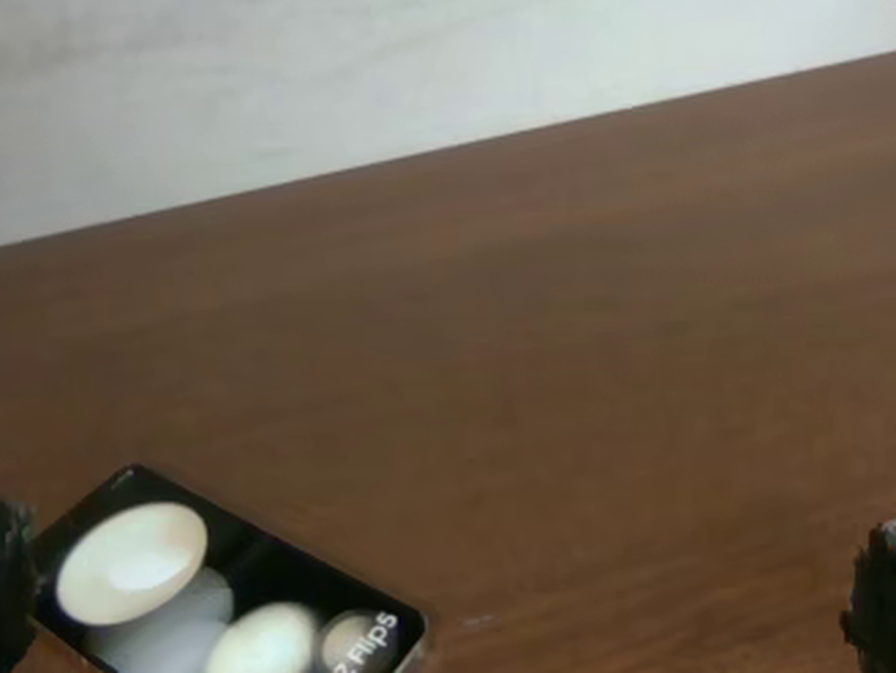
Question: Is the phone located at (260, 647) higher or lower than the gripper's aim point in the wrist camera, and by what distance?
A. up 169 millimeters
B. down 169 millimeters
Answer: B.

Question: Tell me how much farther the gripper must advance to line up with the phone located at (260, 647).
A. 66 millimeters
B. 256 millimeters
C. 130 millimeters
D. 34 millimeters
Answer: C.

Question: I need to center on the phone located at (260, 647). Shift left or right?
A. right
B. left
Answer: B.

